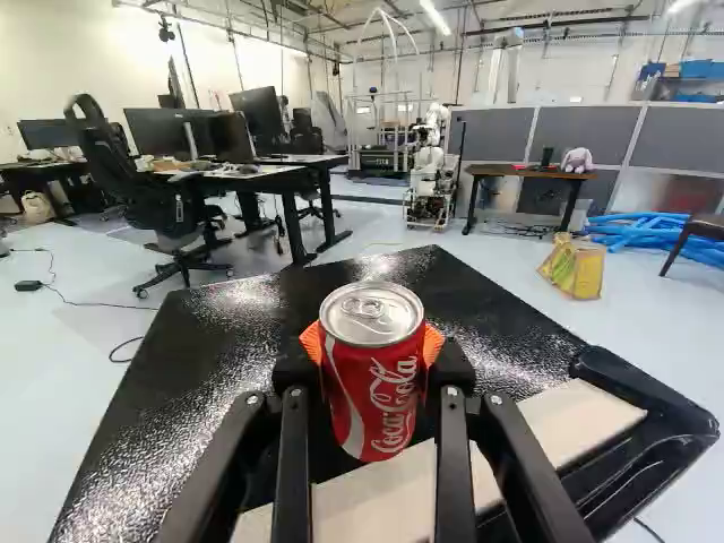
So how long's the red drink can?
110 mm
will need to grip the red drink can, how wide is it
48 mm
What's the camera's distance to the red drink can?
134 mm
